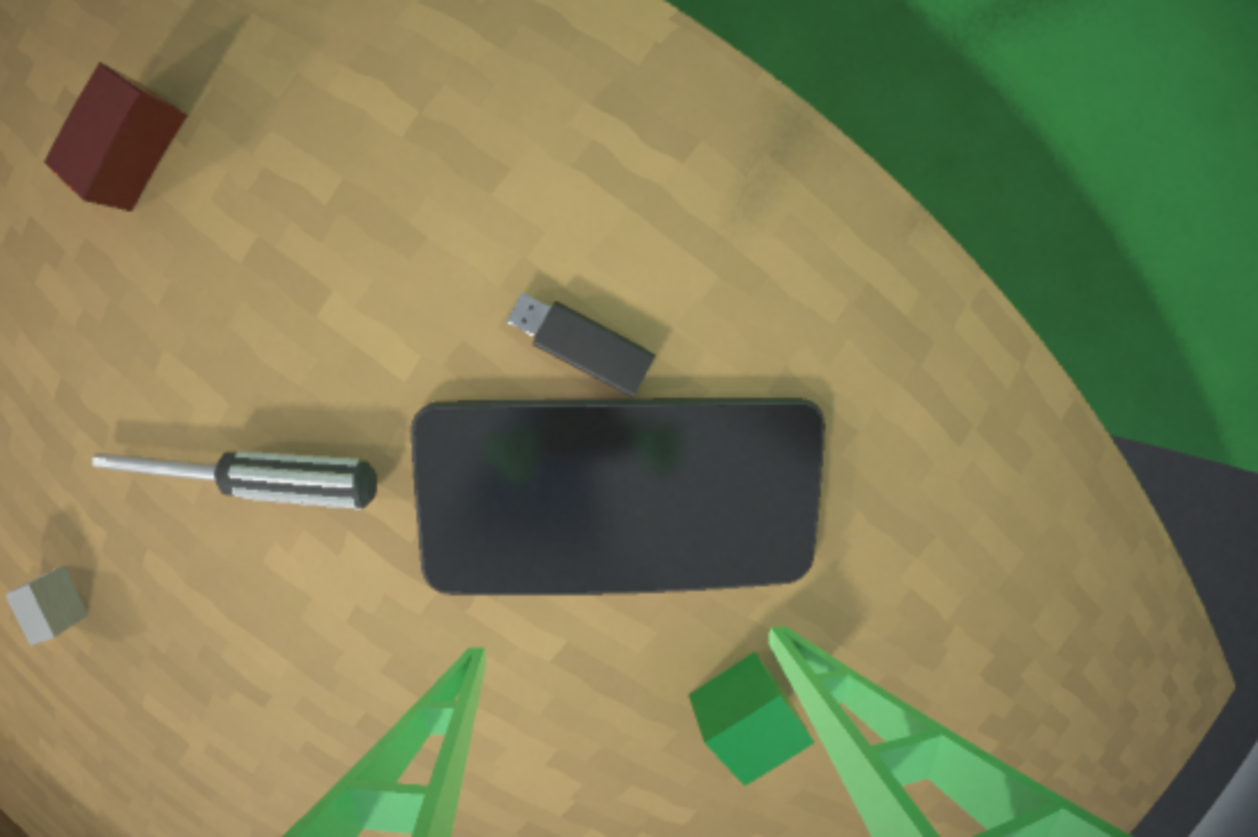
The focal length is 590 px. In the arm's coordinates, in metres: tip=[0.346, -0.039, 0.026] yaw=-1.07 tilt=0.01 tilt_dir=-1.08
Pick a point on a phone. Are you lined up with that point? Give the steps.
Phone: pixel (617, 495)
Spot straight below the gripper: (606, 533)
Offset right in the image ≈ 0.004 m
Offset up in the image ≈ 0.015 m
Image right, in the arm's axes = (cos(yaw), sin(yaw)) = (cos(-1.07), sin(-1.07)) = (0.480, -0.877)
Image up, in the arm's axes = (-sin(yaw), cos(yaw)) = (0.877, 0.480)
Move = offset right · image right + offset up · image up = 0.004 · (0.480, -0.877) + 0.015 · (0.877, 0.480) = (0.015, 0.004) m
New position = tip + move = (0.346, -0.039) + (0.015, 0.004) = (0.361, -0.035) m
Length of the move = √(0.015² + 0.004²) = 0.016 m
Lined up (within 0.02 m)? 0.016 < 0.02, so yes
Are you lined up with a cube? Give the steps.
Cube: pixel (748, 720)
Spot straight below the gripper: (606, 533)
Offset right in the image ≈ 0.051 m
Offset up in the image ≈ -0.075 m
Image right, in the arm's axes = (cos(yaw), sin(yaw)) = (cos(-1.07), sin(-1.07)) = (0.480, -0.877)
Image up, in the arm's axes = (-sin(yaw), cos(yaw)) = (0.877, 0.480)
Move = offset right · image right + offset up · image up = 0.051 · (0.480, -0.877) + (-0.075) · (0.877, 0.480) = (-0.041, -0.081) m
New position = tip + move = (0.346, -0.039) + (-0.041, -0.081) = (0.305, -0.120) m
Length of the move = √((-0.041)² + (-0.081)²) = 0.091 m
Lined up (within 0.02 m)? 0.091 ≥ 0.02, so no
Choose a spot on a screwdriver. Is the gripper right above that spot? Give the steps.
Screwdriver: pixel (267, 477)
Spot straight below the gripper: (606, 533)
Offset right in the image ≈ -0.129 m
Offset up in the image ≈ 0.029 m
Image right, in the arm's axes = (cos(yaw), sin(yaw)) = (cos(-1.07), sin(-1.07)) = (0.480, -0.877)
Image up, in the arm's axes = (-sin(yaw), cos(yaw)) = (0.877, 0.480)
Move = offset right · image right + offset up · image up = -0.129 · (0.480, -0.877) + 0.029 · (0.877, 0.480) = (-0.036, 0.127) m
New position = tip + move = (0.346, -0.039) + (-0.036, 0.127) = (0.310, 0.088) m
Length of the move = √((-0.036)² + 0.127²) = 0.132 m
Lined up (within 0.02 m)? 0.132 ≥ 0.02, so no
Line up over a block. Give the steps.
Block: pixel (113, 139)
Spot straight below the gripper: (606, 533)
Offset right in the image ≈ -0.190 m
Offset up in the image ≈ 0.169 m
Image right, in the arm's axes = (cos(yaw), sin(yaw)) = (cos(-1.07), sin(-1.07)) = (0.480, -0.877)
Image up, in the arm's axes = (-sin(yaw), cos(yaw)) = (0.877, 0.480)
Move = offset right · image right + offset up · image up = -0.190 · (0.480, -0.877) + 0.169 · (0.877, 0.480) = (0.057, 0.248) m
New position = tip + move = (0.346, -0.039) + (0.057, 0.248) = (0.403, 0.209) m
Length of the move = √(0.057² + 0.248²) = 0.254 m
Already lined up (within 0.02 m)? 0.254 ≥ 0.02, so no
